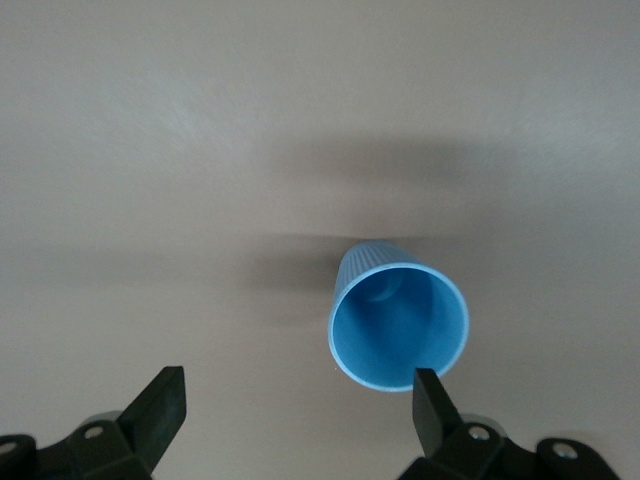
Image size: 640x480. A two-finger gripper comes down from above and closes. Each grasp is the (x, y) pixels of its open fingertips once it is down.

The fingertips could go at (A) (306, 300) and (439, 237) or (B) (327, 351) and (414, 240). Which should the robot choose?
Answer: B

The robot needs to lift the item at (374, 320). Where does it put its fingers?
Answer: [[326, 339], [457, 279]]

